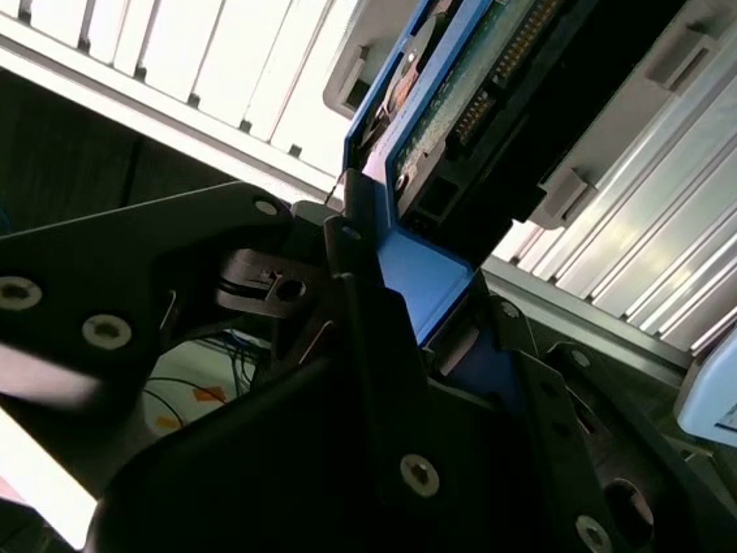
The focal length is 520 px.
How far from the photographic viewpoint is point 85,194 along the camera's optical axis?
1312 millimetres

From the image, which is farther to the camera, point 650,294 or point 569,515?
point 650,294

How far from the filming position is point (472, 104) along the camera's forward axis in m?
0.114

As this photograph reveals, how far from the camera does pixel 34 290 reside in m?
0.068

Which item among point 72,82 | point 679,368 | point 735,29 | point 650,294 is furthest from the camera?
point 679,368

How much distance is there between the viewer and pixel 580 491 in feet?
0.252

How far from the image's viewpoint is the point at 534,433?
8.4cm

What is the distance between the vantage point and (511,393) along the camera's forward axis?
3.78 inches

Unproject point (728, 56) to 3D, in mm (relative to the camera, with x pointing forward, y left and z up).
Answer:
(336, -238, 146)

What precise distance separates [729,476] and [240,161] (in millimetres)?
1843

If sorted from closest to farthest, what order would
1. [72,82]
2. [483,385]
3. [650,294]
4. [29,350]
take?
[29,350], [483,385], [72,82], [650,294]

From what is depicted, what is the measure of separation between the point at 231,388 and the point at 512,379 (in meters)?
1.438

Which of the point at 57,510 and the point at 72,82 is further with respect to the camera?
the point at 72,82

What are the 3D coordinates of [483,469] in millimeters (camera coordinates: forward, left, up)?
(80, -18, -30)

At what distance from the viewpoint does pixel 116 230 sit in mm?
85

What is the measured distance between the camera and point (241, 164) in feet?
1.273

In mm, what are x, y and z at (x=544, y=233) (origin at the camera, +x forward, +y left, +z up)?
(411, -141, 34)

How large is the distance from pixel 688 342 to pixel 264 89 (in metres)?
0.424

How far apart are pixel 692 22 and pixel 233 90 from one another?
0.991 ft

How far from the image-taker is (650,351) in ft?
1.556

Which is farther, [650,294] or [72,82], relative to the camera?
[650,294]

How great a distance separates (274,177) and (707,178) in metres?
0.326

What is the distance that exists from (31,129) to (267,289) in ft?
4.650
